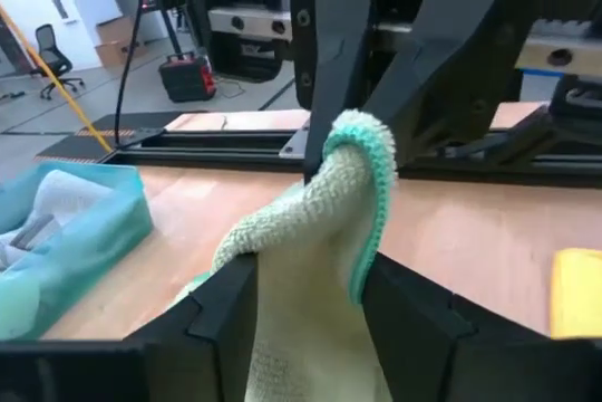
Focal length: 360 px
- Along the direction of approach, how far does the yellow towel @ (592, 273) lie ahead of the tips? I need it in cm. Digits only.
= 9.9
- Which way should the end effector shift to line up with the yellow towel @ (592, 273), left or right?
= right
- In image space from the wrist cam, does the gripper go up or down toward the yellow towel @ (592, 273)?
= down
